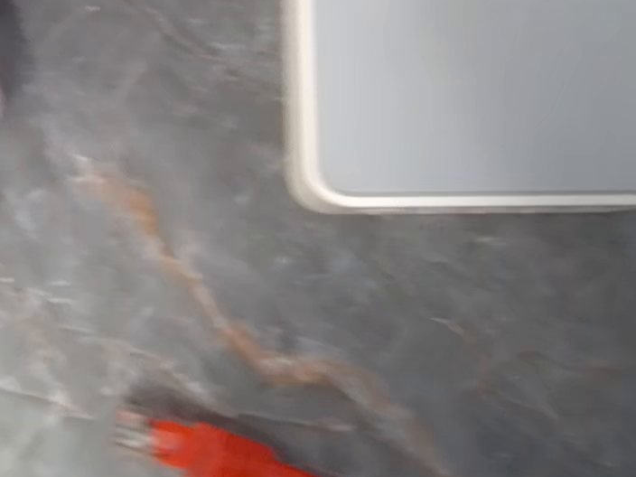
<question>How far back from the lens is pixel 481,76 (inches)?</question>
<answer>~6.5 in</answer>
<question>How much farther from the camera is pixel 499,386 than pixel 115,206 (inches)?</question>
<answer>~1.0 in</answer>
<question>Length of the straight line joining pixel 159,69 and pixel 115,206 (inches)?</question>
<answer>~1.5 in</answer>
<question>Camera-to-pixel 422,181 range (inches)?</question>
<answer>~6.3 in</answer>
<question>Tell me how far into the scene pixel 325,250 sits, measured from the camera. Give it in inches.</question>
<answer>~6.9 in</answer>
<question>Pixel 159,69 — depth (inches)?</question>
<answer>~6.6 in</answer>
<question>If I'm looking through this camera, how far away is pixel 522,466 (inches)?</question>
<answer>~7.4 in</answer>
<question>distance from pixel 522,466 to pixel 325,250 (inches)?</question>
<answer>~3.1 in</answer>
